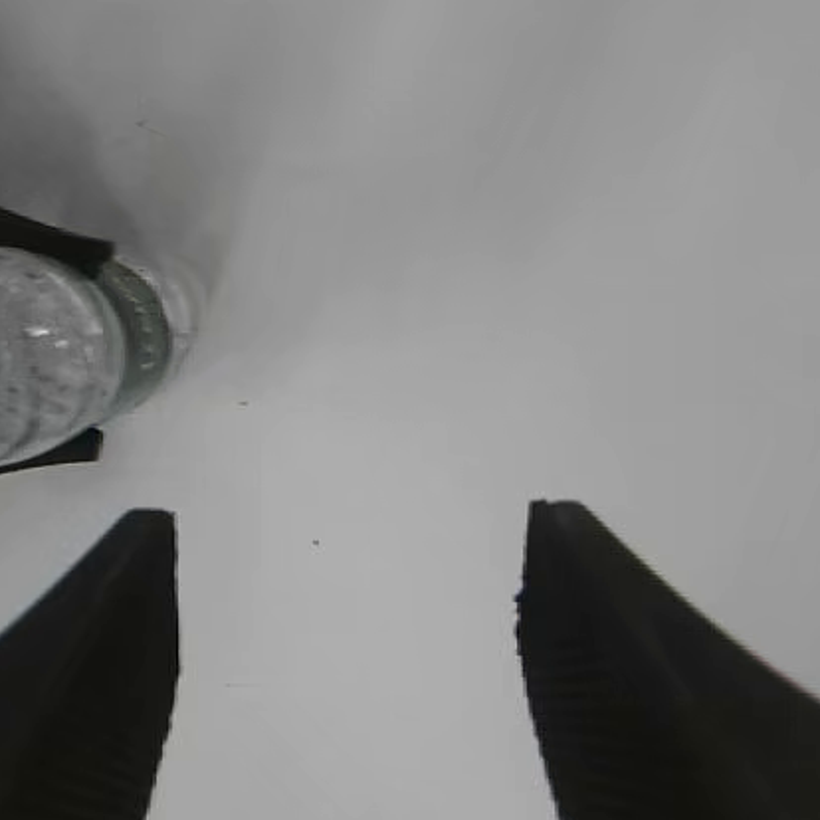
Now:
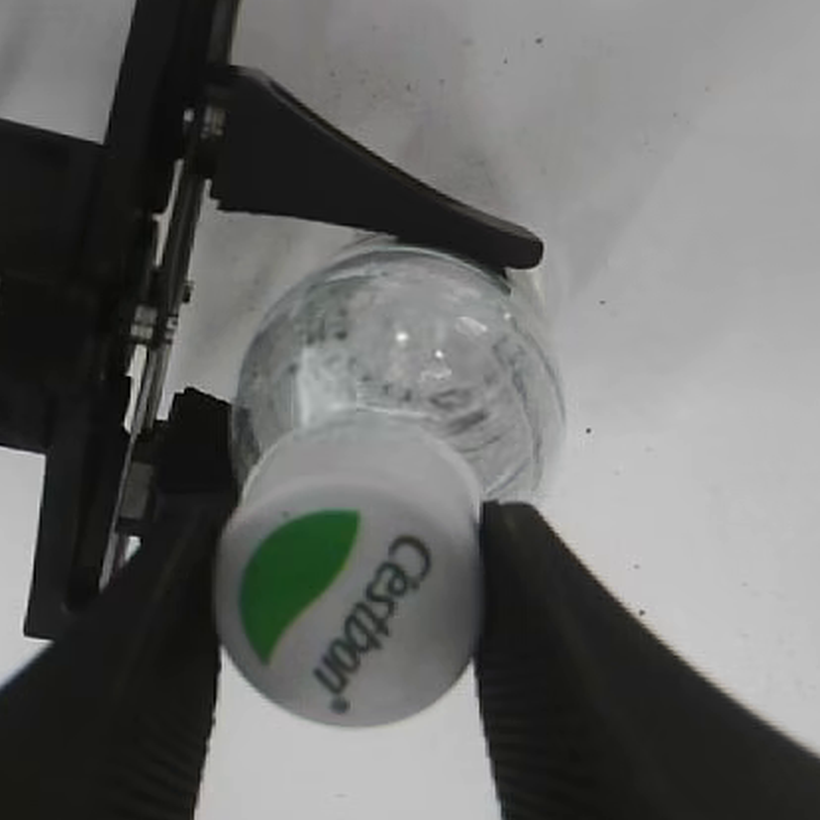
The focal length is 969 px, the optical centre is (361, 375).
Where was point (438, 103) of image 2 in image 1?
[82, 177]
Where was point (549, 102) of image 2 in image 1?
[159, 162]
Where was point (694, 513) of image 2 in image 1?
[334, 450]
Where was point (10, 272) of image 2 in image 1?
out of view
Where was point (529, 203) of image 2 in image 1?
[162, 237]
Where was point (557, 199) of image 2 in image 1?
[181, 230]
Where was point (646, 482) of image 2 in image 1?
[294, 432]
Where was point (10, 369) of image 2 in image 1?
out of view
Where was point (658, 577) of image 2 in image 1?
[320, 507]
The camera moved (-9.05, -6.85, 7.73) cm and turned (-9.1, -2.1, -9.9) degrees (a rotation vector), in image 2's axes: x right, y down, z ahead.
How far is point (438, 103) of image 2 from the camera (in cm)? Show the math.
Match in image 1: (82, 177)
Lens distortion: small
Without the rotation = (82, 177) rotated by (9.1, 2.1, 9.9) degrees = (160, -32)
Disparity in x = 160 - 438 = -278 px
Pixels from centre = 160 - 361 = -201 px
Depth = (focal length * move right - pixels from centre * move ahead) / disparity = (969 * (-9.05) - (-201) * 7.73) / (-278) = (-8769.45 - (-1553.73)) / (-278) = -7215.72 / (-278) = 26.0 cm
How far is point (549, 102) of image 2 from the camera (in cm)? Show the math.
Match in image 1: (159, 162)
Lens distortion: small
Without the rotation = (159, 162) rotated by (9.1, 2.1, 9.9) degrees = (241, -35)
Disparity in x = 241 - 549 = -308 px
Pixels from centre = 241 - 361 = -120 px
Depth = (focal length * move right - pixels from centre * move ahead) / disparity = (969 * (-9.05) - (-120) * 7.73) / (-308) = (-8769.45 - (-927.6)) / (-308) = -7841.85 / (-308) = 25.5 cm
